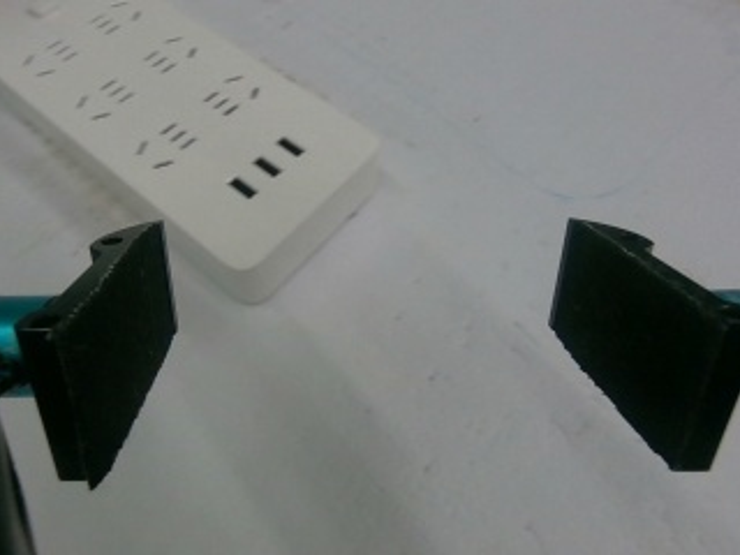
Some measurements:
Looking at this photo, is the spot at pixel (509, 308) or the spot at pixel (223, 498) farther from where the picture was taken?
Answer:
spot at pixel (509, 308)
How much distance separates the camera from the spot at pixel (112, 523)? In inches, please.
Answer:
6.4
Tell me the distance from the viewpoint to the spot at pixel (625, 132). In inches, please.
Answer:
10.4
Find the distance between the spot at pixel (398, 181) and the camera. In inches, please.
Answer:
9.5
Where along the depth axis is the spot at pixel (722, 287), counting from the camera? In inches, please.
Answer:
8.9
Give me the depth of the spot at pixel (378, 70). In inches, please.
Answer:
10.8
